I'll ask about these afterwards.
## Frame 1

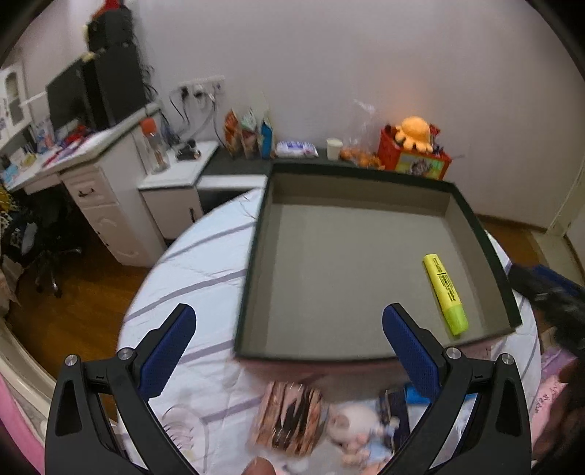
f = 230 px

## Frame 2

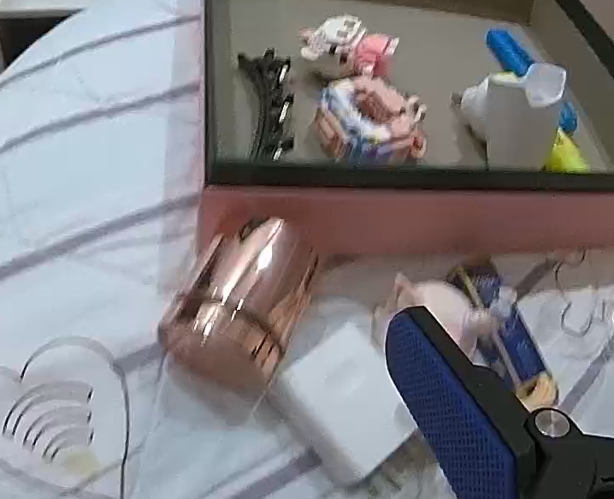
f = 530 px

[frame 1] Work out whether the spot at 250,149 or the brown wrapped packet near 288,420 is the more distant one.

The spot at 250,149

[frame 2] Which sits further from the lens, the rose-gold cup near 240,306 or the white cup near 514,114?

The white cup

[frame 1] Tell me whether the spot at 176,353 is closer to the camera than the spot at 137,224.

Yes

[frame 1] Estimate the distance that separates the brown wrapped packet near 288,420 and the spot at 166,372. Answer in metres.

0.097 m

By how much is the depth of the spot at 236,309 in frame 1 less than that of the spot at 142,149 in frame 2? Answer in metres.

0.040 m

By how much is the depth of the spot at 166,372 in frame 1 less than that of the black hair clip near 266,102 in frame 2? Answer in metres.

0.196 m

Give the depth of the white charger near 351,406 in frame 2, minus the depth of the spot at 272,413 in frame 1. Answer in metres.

0.062 m

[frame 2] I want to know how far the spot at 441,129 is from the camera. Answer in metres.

0.301 m

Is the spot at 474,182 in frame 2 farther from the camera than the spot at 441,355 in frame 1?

Yes

